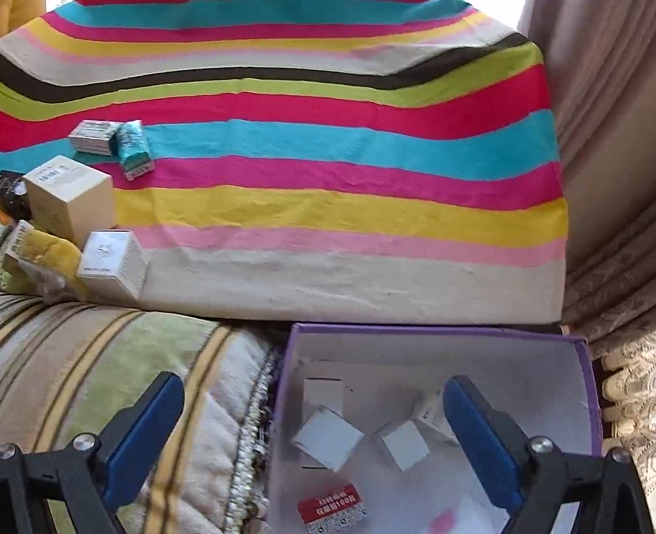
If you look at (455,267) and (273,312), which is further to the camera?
(455,267)

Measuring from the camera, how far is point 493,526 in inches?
9.62

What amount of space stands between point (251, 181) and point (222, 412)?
0.206m

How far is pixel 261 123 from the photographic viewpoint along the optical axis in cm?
33.5

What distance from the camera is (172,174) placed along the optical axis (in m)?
0.285

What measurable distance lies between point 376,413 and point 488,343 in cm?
13.1

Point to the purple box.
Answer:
(592, 402)

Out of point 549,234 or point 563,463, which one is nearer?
point 563,463

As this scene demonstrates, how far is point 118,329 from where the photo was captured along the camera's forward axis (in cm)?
17.1

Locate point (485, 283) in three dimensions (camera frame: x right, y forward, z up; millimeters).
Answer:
(143, 271, -14)

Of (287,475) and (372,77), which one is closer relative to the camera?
(287,475)

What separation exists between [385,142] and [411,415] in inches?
11.37

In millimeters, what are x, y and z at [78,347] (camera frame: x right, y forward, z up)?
(-146, 145, -45)

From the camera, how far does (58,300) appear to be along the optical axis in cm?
18.2

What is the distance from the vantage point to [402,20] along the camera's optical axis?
1.529 feet

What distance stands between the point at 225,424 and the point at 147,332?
0.075m

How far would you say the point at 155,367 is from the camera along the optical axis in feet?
0.518

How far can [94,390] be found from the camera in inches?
4.97
